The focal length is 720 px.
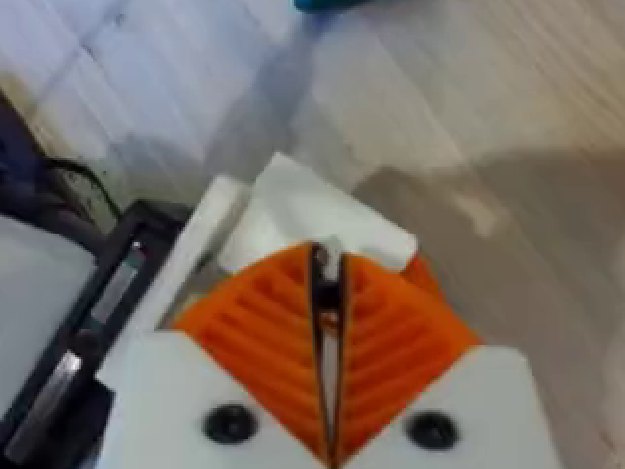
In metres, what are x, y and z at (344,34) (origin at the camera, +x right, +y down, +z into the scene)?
(0.017, -0.107, 0.385)

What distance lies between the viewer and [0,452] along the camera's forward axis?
210 mm

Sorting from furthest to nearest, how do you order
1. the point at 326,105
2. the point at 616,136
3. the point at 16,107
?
1. the point at 16,107
2. the point at 326,105
3. the point at 616,136

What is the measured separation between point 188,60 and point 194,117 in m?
0.03

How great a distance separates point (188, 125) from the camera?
411 millimetres

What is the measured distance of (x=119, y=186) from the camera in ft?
1.39

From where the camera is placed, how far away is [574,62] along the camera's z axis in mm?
358

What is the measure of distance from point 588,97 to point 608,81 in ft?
0.04

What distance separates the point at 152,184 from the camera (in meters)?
0.42

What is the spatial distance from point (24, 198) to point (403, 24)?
0.22 m

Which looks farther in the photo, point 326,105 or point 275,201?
point 326,105

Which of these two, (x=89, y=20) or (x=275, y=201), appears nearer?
(x=275, y=201)

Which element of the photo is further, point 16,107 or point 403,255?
point 16,107

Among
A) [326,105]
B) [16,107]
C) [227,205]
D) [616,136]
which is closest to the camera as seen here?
[227,205]

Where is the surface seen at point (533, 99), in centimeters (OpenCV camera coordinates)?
(11.2, -6.9, 36.4)

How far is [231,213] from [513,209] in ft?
0.65

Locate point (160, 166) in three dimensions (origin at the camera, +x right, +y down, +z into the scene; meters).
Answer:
(-0.088, -0.039, 0.417)

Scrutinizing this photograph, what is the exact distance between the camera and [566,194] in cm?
36.3

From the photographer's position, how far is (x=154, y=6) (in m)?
0.41

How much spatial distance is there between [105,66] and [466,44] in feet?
0.68

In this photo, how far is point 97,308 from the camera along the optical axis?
8.37 inches

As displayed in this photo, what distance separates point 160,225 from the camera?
8.44 inches

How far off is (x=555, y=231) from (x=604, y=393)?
3.39 inches
